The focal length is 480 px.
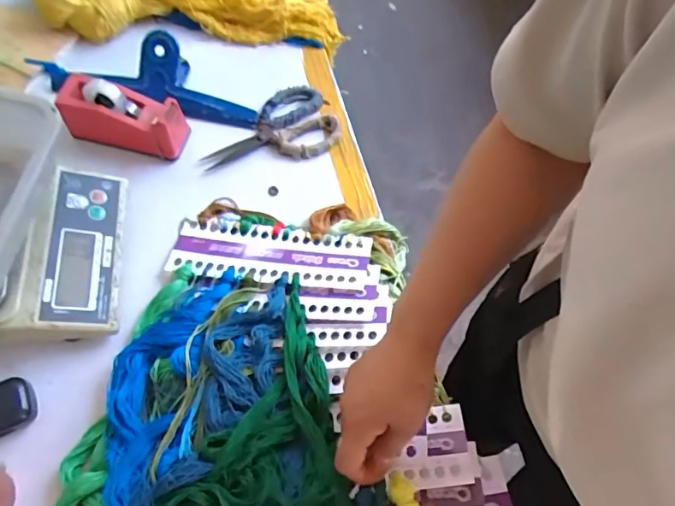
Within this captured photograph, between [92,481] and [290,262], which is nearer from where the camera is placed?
[92,481]

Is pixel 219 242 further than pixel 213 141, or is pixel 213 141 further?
pixel 213 141

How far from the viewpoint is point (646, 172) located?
189 mm

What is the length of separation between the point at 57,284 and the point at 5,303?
1.98 inches

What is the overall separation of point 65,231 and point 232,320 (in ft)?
0.728

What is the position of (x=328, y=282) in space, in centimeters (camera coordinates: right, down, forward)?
(-1.1, 3.4, 55.4)

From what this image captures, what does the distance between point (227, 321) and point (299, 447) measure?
0.155 meters

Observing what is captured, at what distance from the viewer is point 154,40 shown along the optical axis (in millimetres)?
684

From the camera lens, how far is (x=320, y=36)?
0.770 metres

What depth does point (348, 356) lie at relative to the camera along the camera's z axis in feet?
1.644

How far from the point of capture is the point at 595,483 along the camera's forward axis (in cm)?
23.8

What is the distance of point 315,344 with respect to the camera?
1.667 feet

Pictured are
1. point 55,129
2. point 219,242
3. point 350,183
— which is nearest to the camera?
point 55,129

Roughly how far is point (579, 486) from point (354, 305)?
1.012 ft

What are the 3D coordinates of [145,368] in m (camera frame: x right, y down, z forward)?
(-0.208, 0.125, 0.517)

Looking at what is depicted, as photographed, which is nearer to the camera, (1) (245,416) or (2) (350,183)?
(1) (245,416)

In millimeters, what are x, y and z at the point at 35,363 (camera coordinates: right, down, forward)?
(-336, 123, 533)

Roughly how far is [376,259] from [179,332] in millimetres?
247

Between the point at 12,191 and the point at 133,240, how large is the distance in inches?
5.31

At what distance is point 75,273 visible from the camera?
1.767ft

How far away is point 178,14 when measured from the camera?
0.773 m

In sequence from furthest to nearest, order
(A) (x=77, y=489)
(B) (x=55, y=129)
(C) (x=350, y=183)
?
(C) (x=350, y=183) > (B) (x=55, y=129) > (A) (x=77, y=489)

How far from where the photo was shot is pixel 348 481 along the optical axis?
422mm
